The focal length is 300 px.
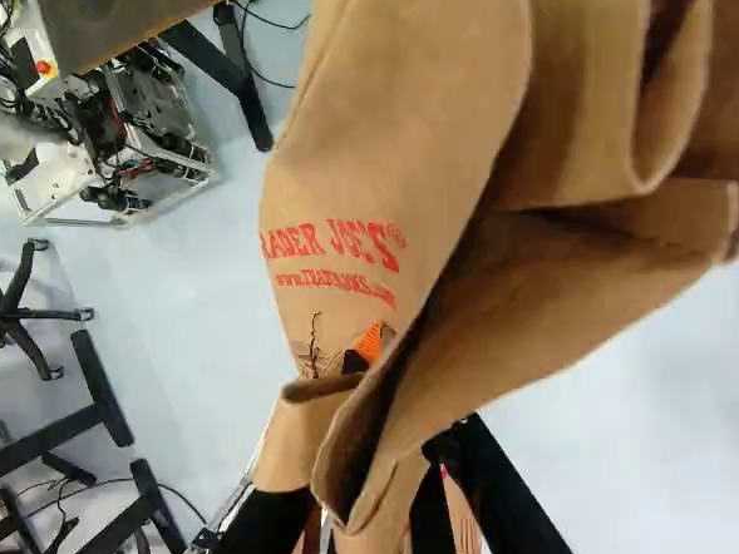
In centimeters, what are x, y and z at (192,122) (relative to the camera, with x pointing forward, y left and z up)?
(118.4, 65.5, 57.5)

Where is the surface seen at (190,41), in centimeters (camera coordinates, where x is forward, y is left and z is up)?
(84.0, 47.3, 62.1)

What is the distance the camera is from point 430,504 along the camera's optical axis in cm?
8.8

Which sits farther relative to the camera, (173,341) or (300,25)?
(173,341)

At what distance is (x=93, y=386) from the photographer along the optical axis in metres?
1.45

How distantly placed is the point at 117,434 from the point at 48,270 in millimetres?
846

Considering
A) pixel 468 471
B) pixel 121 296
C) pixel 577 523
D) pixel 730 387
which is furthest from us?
pixel 121 296

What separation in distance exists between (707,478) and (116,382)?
262.9 centimetres

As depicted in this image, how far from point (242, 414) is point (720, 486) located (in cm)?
204.7

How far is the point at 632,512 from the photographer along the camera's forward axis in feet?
3.60

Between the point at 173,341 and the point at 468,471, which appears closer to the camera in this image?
the point at 468,471

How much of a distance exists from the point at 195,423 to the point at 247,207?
103.1cm

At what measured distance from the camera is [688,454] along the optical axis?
3.395 feet

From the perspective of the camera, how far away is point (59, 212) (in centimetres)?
106.2

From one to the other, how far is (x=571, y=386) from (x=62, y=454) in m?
2.51

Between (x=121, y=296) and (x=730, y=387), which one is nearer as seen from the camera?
(x=730, y=387)

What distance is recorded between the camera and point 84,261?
1448 millimetres

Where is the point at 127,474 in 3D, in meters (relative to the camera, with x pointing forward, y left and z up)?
(1.522, 1.218, -0.997)

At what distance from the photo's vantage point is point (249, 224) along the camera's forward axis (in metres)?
1.28

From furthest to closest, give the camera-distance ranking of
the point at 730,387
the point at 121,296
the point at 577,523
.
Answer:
the point at 121,296, the point at 577,523, the point at 730,387

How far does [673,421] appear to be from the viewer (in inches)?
40.75

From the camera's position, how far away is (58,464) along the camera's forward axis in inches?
61.90

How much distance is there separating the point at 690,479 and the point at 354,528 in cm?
178.2
